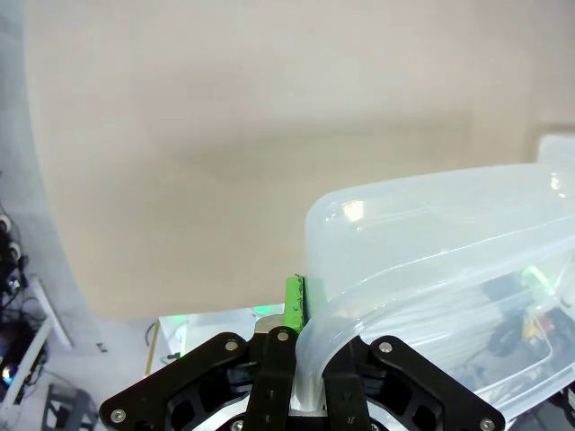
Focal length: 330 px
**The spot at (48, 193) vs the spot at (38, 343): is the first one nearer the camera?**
yes

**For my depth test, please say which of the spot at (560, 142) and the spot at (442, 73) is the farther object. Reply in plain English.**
From the camera's viewpoint, the farther of the spot at (560, 142) and the spot at (442, 73) is the spot at (560, 142).

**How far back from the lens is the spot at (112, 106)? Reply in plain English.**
The spot at (112, 106) is at a depth of 29.7 centimetres.

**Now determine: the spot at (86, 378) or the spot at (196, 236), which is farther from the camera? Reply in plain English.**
Of the spot at (86, 378) and the spot at (196, 236), the one sitting further away is the spot at (86, 378).

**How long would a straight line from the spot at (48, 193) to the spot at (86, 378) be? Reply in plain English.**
The distance from the spot at (48, 193) to the spot at (86, 378) is 200.9 centimetres.

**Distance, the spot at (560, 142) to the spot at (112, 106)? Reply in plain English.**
From the spot at (560, 142) to the spot at (112, 106) it is 64.6 centimetres.

